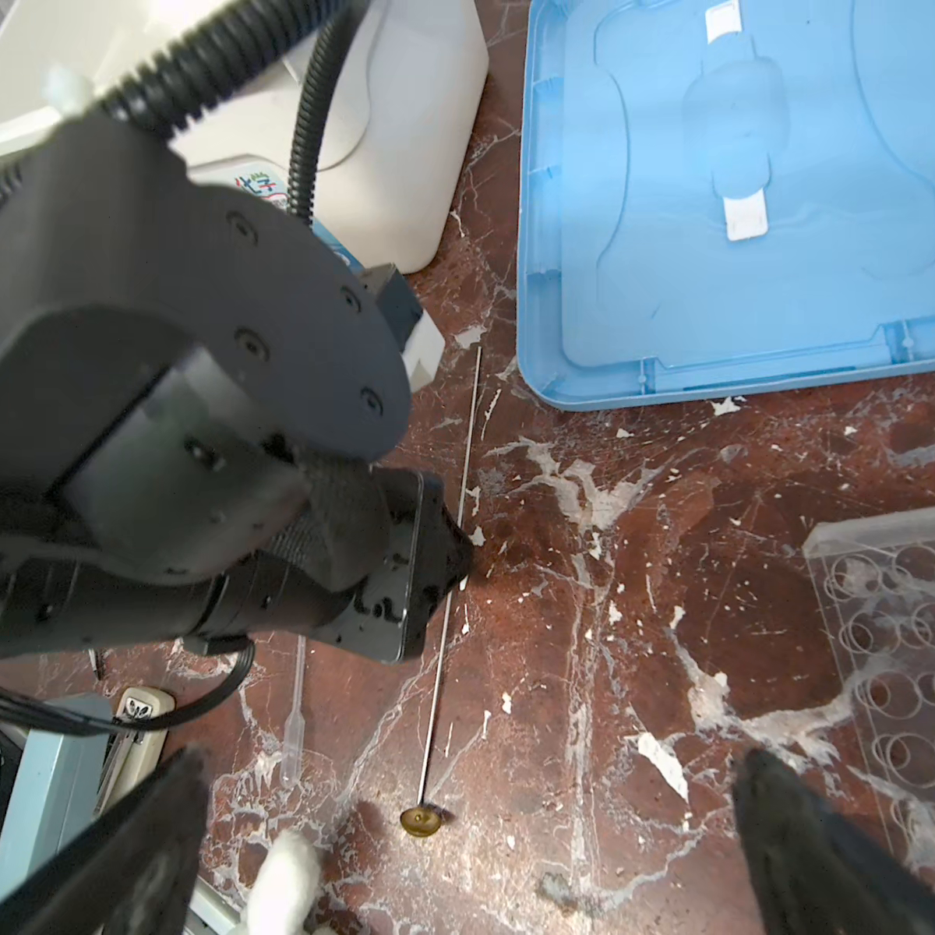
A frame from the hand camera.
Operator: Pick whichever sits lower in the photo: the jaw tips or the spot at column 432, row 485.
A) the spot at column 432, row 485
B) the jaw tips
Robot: B) the jaw tips
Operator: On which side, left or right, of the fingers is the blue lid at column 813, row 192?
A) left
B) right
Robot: B) right
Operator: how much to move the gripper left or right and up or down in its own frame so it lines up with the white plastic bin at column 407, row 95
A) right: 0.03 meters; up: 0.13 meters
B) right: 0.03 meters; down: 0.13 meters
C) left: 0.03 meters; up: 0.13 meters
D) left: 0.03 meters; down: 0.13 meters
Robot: C) left: 0.03 meters; up: 0.13 meters
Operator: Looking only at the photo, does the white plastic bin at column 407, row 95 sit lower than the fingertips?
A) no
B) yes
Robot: A) no
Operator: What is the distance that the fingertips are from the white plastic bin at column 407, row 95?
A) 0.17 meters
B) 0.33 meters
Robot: B) 0.33 meters
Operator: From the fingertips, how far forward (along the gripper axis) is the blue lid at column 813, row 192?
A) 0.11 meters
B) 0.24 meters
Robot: B) 0.24 meters
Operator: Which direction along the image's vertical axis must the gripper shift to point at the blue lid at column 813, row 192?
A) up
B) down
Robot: A) up
